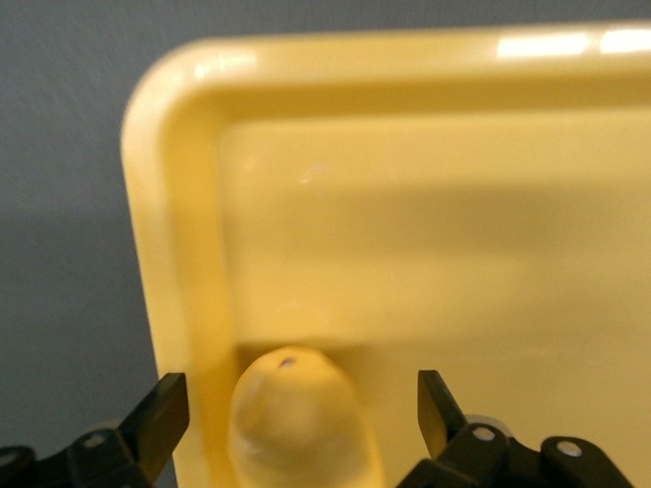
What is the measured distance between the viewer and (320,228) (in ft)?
0.55

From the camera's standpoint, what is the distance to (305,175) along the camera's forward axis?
0.16 m

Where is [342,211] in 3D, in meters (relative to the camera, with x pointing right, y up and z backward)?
(0.006, 0.015, -0.166)

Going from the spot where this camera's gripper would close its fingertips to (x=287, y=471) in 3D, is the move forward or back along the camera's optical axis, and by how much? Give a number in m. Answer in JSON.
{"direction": "back", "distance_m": 0.018}

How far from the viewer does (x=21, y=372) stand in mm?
191

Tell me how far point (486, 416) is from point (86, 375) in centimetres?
19.7

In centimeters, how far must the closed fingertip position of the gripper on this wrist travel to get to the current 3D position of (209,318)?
5.1

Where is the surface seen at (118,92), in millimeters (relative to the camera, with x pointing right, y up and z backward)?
(-85, 63, -158)

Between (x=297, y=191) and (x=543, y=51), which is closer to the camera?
(x=543, y=51)

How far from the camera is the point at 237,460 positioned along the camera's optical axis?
0.15 meters

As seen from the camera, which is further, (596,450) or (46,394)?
(46,394)

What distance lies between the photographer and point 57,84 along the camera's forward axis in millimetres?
157

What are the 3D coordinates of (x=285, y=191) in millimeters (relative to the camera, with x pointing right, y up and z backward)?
(-18, 24, -164)

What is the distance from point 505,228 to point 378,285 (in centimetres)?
5.9

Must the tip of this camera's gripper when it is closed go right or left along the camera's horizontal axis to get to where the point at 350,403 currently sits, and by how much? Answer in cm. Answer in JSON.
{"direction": "right", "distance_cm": 1.9}

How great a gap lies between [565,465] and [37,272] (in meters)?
0.21

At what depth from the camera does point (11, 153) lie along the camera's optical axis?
0.539ft

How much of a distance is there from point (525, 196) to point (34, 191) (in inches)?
8.26

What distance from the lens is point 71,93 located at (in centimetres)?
15.8

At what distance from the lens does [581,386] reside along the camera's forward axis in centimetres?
18.8

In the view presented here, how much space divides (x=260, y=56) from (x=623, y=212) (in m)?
0.16

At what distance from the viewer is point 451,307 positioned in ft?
0.58

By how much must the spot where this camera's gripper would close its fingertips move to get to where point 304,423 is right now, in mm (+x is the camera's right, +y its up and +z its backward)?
(1, -3, 17)

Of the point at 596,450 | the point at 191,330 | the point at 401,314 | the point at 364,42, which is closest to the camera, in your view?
the point at 596,450

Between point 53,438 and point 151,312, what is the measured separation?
114mm

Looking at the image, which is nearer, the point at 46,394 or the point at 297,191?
the point at 297,191

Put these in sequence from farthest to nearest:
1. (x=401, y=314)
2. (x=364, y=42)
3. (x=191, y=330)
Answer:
(x=401, y=314) > (x=191, y=330) > (x=364, y=42)
